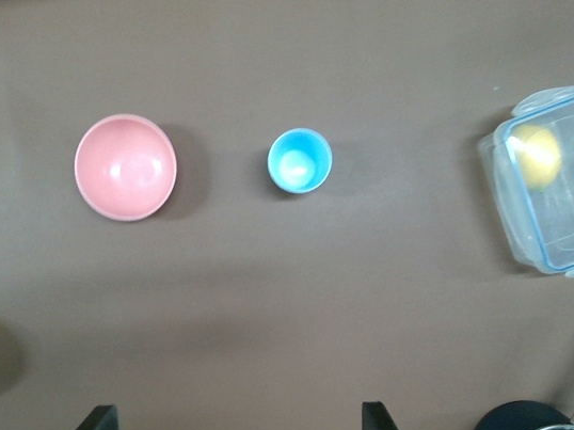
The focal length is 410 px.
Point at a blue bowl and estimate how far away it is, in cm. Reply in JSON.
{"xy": [301, 155], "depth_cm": 57.4}
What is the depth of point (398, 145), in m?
0.572
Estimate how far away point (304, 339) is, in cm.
60.2
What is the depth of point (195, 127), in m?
0.580
